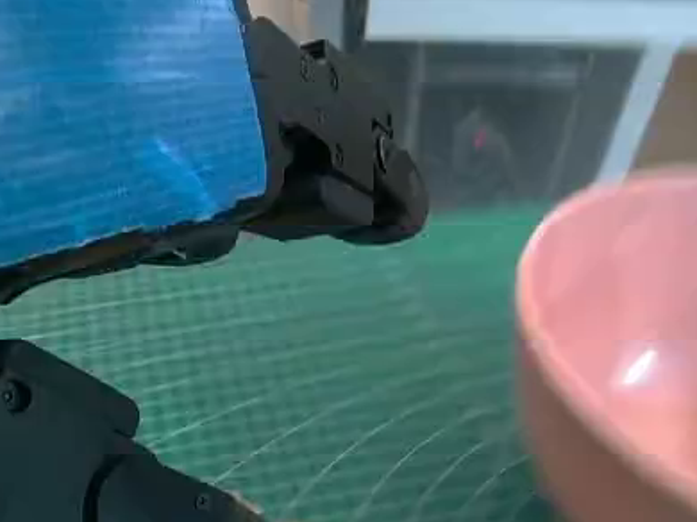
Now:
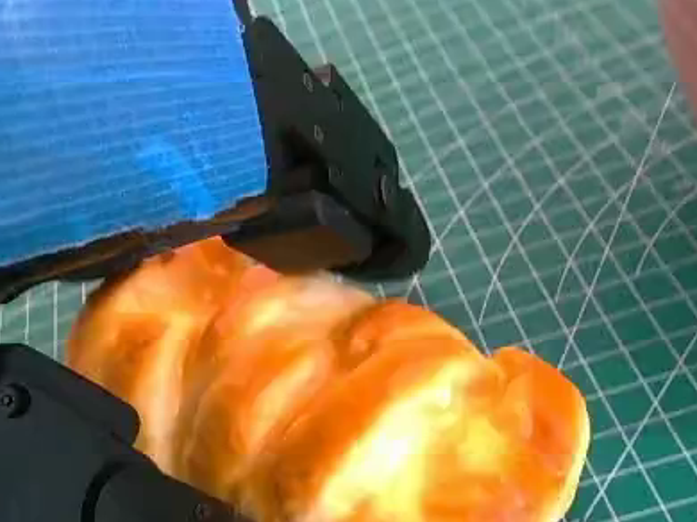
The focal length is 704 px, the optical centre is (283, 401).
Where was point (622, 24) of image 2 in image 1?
[496, 356]
